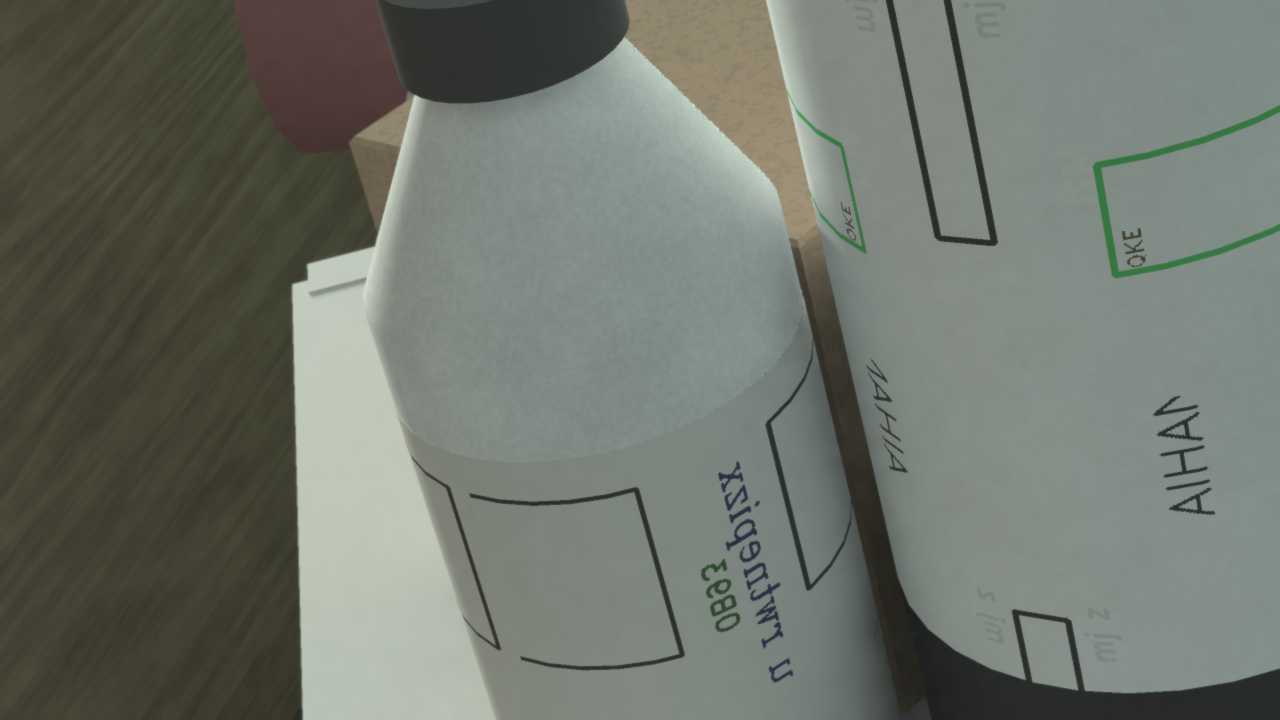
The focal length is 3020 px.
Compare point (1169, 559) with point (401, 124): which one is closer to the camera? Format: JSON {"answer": "point (1169, 559)"}
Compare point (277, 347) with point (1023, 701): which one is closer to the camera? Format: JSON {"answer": "point (1023, 701)"}
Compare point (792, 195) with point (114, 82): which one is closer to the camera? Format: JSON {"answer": "point (792, 195)"}
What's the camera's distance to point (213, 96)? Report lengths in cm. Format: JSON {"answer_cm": 127.9}
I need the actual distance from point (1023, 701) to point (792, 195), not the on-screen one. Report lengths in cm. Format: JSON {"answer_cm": 8.0}
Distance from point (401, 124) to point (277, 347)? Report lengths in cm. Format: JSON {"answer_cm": 86.1}
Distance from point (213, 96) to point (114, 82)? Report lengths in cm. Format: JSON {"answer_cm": 7.9}
